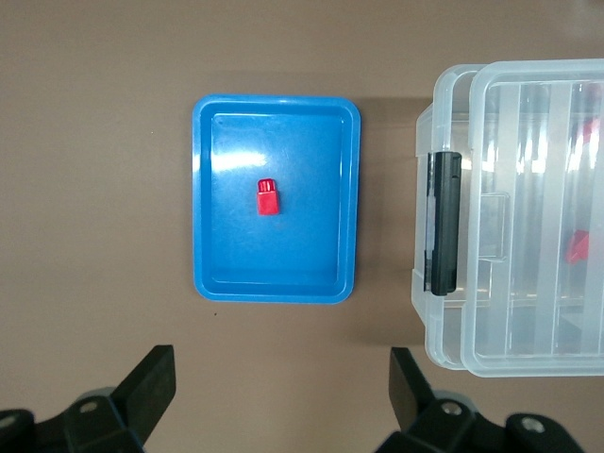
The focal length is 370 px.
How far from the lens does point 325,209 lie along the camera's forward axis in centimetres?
61.6

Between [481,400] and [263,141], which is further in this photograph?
[481,400]

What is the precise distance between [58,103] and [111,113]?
87mm

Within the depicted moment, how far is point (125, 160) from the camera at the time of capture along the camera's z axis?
0.603m

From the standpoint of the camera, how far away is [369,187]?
61.3 cm

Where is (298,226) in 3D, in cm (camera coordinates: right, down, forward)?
(-1.1, -0.8, 61.9)

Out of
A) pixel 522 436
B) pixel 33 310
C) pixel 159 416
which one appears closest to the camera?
pixel 522 436

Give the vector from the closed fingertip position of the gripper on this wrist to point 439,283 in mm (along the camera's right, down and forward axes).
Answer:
(176, 3, 287)

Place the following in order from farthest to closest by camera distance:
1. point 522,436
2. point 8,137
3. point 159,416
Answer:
point 8,137 → point 159,416 → point 522,436

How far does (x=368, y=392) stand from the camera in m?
0.659

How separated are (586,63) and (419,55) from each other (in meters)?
0.240

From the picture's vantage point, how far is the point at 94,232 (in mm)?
618

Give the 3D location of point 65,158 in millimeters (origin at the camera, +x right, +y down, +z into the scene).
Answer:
(-397, -120, 602)

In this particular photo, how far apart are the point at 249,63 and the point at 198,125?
0.430 ft

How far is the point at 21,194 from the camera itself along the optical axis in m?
0.608

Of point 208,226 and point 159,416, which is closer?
point 159,416

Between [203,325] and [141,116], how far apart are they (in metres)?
0.367

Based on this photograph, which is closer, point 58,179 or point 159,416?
point 159,416

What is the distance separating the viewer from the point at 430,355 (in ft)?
1.569

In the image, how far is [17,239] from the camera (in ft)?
2.026

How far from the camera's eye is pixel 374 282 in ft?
2.079

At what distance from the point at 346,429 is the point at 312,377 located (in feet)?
0.400

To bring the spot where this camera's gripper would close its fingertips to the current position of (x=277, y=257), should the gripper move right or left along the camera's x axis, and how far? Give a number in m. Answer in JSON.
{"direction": "left", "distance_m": 0.036}

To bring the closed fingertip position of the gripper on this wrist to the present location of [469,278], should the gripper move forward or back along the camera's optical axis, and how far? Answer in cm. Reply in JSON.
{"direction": "forward", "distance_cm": 28.3}

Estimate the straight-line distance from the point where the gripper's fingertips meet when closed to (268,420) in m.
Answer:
0.578

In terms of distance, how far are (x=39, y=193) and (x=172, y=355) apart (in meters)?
0.612

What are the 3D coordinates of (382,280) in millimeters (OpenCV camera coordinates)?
(134, 87, 633)
